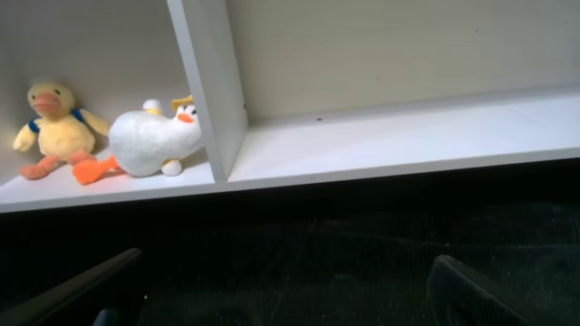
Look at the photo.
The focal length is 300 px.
Horizontal direction the yellow duck plush at x=61, y=130 must be moved in the image to align with the gripper: right.
With the camera unmoved, the horizontal direction the white duck plush at x=154, y=139 must move in to be centred is right.
